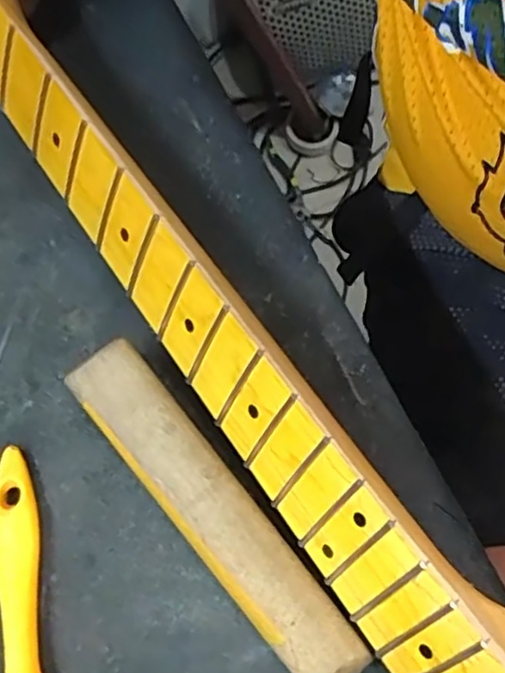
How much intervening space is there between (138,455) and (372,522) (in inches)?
4.23

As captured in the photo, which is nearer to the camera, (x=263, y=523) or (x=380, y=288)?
(x=263, y=523)

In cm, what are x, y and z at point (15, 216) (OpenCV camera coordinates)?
(-12.2, -5.9, 38.7)

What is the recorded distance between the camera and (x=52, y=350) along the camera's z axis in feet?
1.143

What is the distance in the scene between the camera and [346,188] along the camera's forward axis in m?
1.257

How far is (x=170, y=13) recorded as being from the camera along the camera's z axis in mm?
420

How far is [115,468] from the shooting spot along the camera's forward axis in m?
0.319

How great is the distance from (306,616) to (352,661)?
0.025 meters

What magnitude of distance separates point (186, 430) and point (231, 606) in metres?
0.080

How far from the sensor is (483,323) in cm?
45.5

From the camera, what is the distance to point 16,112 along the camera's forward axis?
367mm

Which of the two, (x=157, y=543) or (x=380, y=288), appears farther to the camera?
(x=380, y=288)

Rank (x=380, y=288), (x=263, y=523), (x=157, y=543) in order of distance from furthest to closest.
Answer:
(x=380, y=288)
(x=157, y=543)
(x=263, y=523)

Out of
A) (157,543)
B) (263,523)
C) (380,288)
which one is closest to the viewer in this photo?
(263,523)

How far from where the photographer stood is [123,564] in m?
0.300

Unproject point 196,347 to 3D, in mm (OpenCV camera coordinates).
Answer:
(-23, 6, 294)

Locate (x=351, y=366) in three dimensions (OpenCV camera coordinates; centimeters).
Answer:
(4.8, 1.5, 31.6)

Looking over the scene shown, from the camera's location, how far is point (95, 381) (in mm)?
307

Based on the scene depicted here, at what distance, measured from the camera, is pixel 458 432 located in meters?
0.433

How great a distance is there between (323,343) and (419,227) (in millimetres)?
208

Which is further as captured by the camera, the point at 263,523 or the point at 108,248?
the point at 108,248

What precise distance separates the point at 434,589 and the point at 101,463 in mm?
171

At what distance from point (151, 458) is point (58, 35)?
267mm
